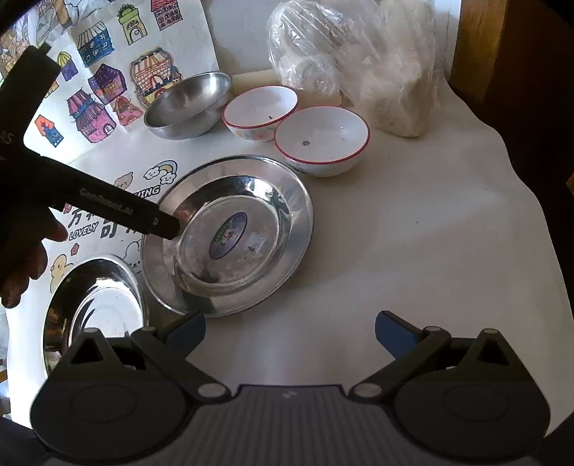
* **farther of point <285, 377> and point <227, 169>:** point <227, 169>
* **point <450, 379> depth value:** 5 cm
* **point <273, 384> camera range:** 18 cm
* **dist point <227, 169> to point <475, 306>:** 26 cm
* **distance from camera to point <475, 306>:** 17 cm
